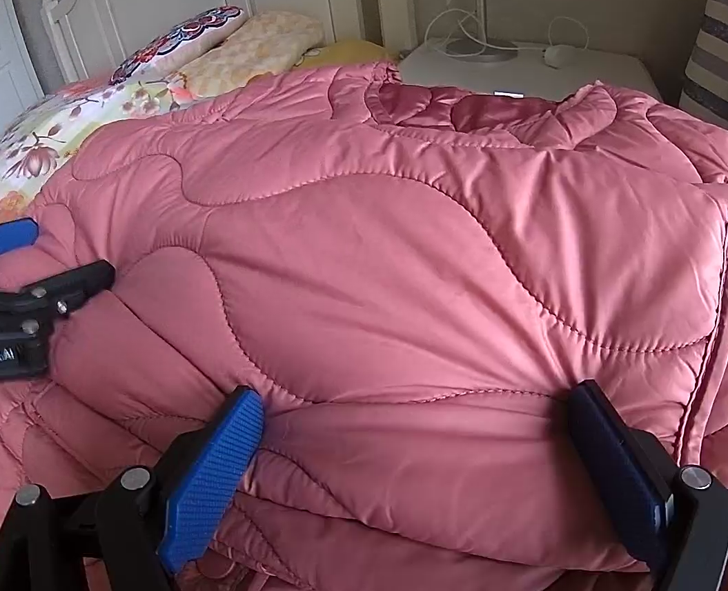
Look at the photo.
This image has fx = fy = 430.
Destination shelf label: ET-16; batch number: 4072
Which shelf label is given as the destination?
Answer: The destination shelf label is ET-16.
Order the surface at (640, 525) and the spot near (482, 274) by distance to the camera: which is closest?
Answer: The surface at (640, 525)
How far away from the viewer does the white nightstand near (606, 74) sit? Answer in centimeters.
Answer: 60.5 cm
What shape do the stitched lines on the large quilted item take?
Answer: The stitched lines form flowing, wavy curves.
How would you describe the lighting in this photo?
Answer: Soft, fairly even indoor light
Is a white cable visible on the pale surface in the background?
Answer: Yes, a white cable is visible on the pale surface in the background.
